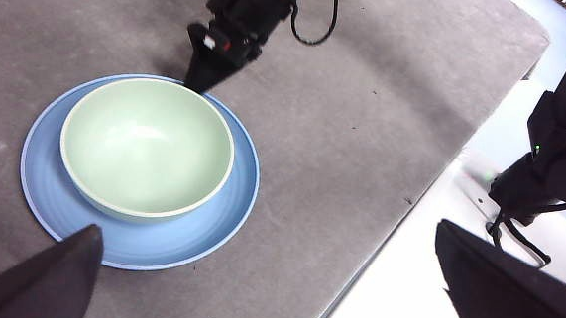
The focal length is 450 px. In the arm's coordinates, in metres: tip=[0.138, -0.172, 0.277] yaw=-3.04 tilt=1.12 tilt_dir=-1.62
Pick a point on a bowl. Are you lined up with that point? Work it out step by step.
Bowl: pixel (146, 146)
Where the gripper would land if lowered vertically: below the image
Error right in the image ≈ -0.054 m
Error up in the image ≈ 0.215 m
Image right, in the arm's axes = (cos(yaw), sin(yaw)) = (cos(-3.04), sin(-3.04)) = (-0.995, -0.101)
Image up, in the arm's axes = (-sin(yaw), cos(yaw)) = (0.101, -0.995)
Move = error right * image right + error up * image up = -0.054 * (-0.995, -0.101) + 0.215 * (0.101, -0.995) = (0.075, -0.208) m
Target = tip + move = (0.138, -0.172) + (0.075, -0.208) = (0.213, -0.380) m
Length of the move = sqrt(0.075^2 + (-0.208)^2) = 0.221 m
Lined up (within 0.02 m)? 0.221 >= 0.02, so no
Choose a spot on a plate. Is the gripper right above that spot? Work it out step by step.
Plate: pixel (236, 203)
Where the gripper would land if lowered vertically: below the image
Error right in the image ≈ 0.037 m
Error up in the image ≈ 0.165 m
Image right, in the arm's axes = (cos(yaw), sin(yaw)) = (cos(-3.04), sin(-3.04)) = (-0.995, -0.101)
Image up, in the arm's axes = (-sin(yaw), cos(yaw)) = (0.101, -0.995)
Move = error right * image right + error up * image up = 0.037 * (-0.995, -0.101) + 0.165 * (0.101, -0.995) = (-0.020, -0.168) m
Target = tip + move = (0.138, -0.172) + (-0.020, -0.168) = (0.118, -0.340) m
Length of the move = sqrt((-0.020)^2 + (-0.168)^2) = 0.169 m
Lined up (within 0.02 m)? 0.169 >= 0.02, so no
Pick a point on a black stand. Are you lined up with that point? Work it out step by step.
Black stand: pixel (541, 175)
Where the gripper would land if lowered vertically: below the image
Error right in the image ≈ 0.346 m
Error up in the image ≈ 0.216 m
Image right, in the arm's axes = (cos(yaw), sin(yaw)) = (cos(-3.04), sin(-3.04)) = (-0.995, -0.101)
Image up, in the arm's axes = (-sin(yaw), cos(yaw)) = (0.101, -0.995)
Move = error right * image right + error up * image up = 0.346 * (-0.995, -0.101) + 0.216 * (0.101, -0.995) = (-0.322, -0.250) m
Target = tip + move = (0.138, -0.172) + (-0.322, -0.250) = (-0.184, -0.422) m
Length of the move = sqrt((-0.322)^2 + (-0.250)^2) = 0.408 m
Lined up (within 0.02 m)? 0.408 >= 0.02, so no
